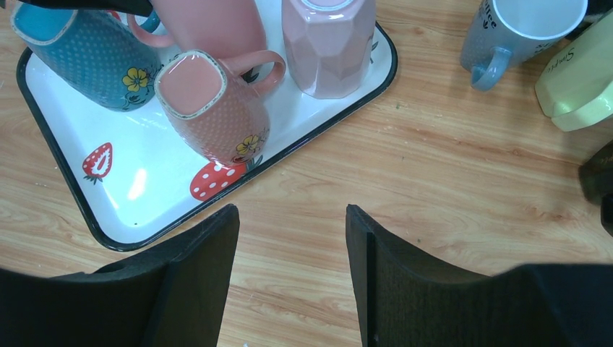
Q: How far into the scene is the surface at (551, 105), counting from the camera?
(A) 11.2 inches (B) 6.2 inches
A: (A)
Q: How far into the scene is the pale pink faceted mug at (328, 43), counting from the camera?
(A) 9.2 inches (B) 6.5 inches
A: (A)
Q: How far into the scene is the surface at (161, 321), counting from the camera?
(A) 1.7 inches (B) 2.7 inches
A: (B)
Q: How far into the scene is the blue dotted mug at (87, 50), counting from the camera?
(A) 34.2 inches (B) 18.5 inches (C) 63.3 inches (D) 10.0 inches
A: (D)
